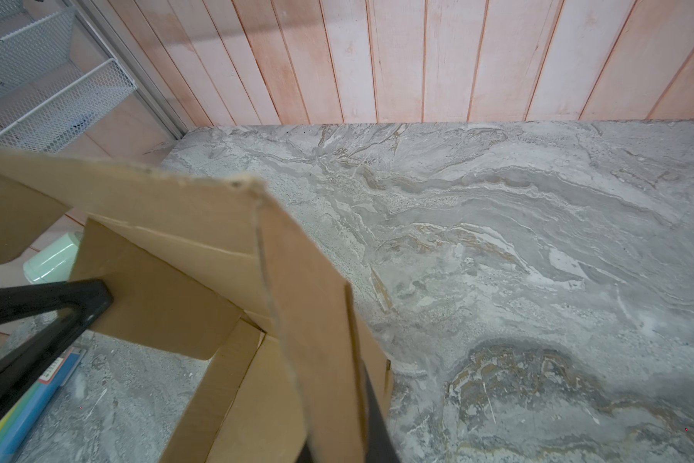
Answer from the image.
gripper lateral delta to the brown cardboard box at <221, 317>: Left 3.9 inches
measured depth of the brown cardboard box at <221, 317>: 8.3 inches
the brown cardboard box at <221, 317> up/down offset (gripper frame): Down 2.7 inches
